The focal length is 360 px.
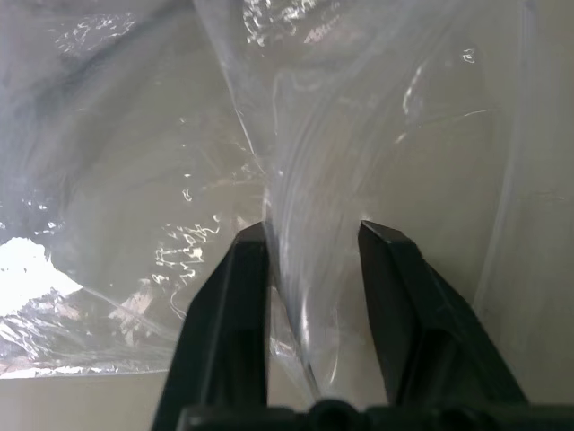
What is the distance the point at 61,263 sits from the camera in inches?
5.61

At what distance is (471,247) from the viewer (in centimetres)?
9.7

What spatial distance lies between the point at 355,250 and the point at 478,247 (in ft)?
0.110

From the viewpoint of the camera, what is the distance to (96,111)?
0.152m

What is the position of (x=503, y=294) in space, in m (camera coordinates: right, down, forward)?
(0.058, 0.021, 0.093)

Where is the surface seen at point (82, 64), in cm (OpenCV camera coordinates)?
(-9.0, -6.7, 15.3)

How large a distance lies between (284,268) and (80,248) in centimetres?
9.3

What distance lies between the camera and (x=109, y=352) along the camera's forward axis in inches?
5.27

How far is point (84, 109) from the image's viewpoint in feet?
0.501

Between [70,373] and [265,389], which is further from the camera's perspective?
[70,373]

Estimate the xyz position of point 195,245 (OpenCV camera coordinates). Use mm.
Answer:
(-32, 10, 123)

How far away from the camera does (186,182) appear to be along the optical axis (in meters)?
0.119

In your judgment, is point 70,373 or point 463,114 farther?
point 70,373

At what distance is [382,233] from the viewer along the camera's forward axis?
0.084 m

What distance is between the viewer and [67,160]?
15.2 centimetres

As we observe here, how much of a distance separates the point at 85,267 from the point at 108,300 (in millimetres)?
17

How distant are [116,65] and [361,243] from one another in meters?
0.129

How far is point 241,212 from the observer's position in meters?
0.116

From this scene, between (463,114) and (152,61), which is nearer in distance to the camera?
(463,114)

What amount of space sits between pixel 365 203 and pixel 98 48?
13.4 cm
